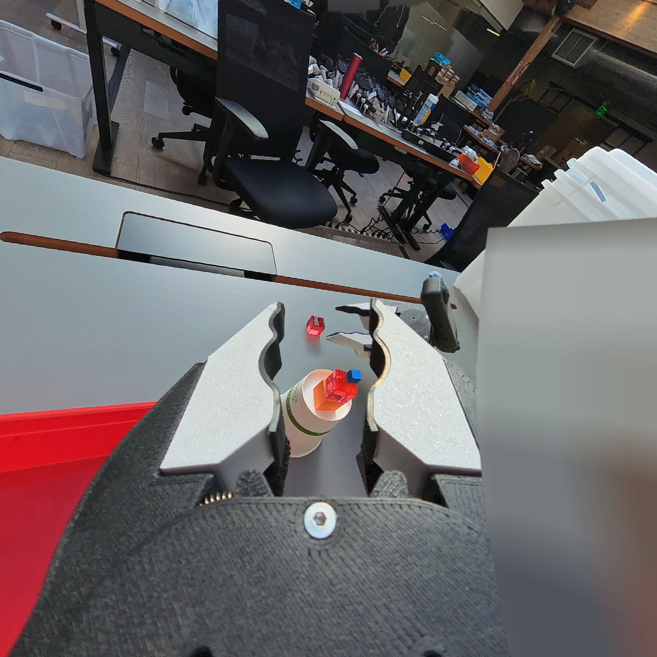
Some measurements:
viewer distance to the spot at pixel [132, 32]: 4 feet
the spot at pixel [172, 104] depth: 7 feet
sensor-to-spot at pixel [517, 191] distance: 4 feet
the spot at pixel [199, 184] z distance from camera: 6 feet
the spot at pixel [42, 132] camera range: 5 feet
the spot at pixel [346, 32] / the spot at pixel [132, 32] distance: 5 feet
the spot at pixel [517, 191] / the spot at pixel [42, 132] distance: 8 feet
camera depth of the spot at pixel [346, 32]: 6 feet
